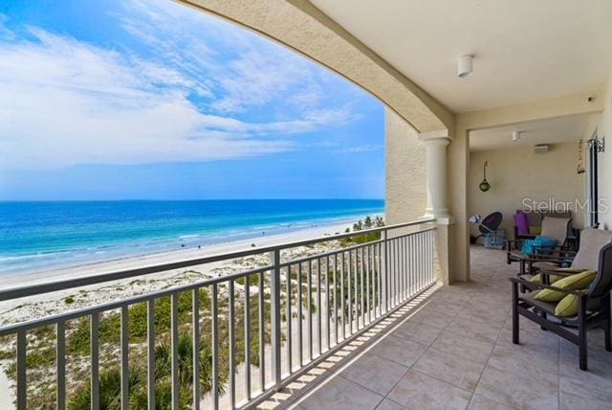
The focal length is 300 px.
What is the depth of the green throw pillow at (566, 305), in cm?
218.4
